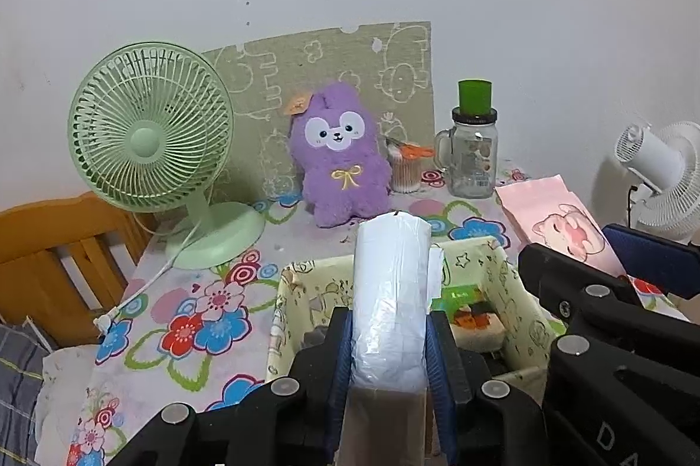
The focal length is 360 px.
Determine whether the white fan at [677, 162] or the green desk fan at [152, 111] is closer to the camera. The green desk fan, by the look of it.
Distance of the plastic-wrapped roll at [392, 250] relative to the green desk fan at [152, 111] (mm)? About 354 mm.
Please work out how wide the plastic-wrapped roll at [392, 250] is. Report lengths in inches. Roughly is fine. Approximately 1 in.
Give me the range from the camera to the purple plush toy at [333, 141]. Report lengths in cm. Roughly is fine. Around 52 cm.
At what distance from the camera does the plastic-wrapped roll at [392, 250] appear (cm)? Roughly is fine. That's 12 cm.
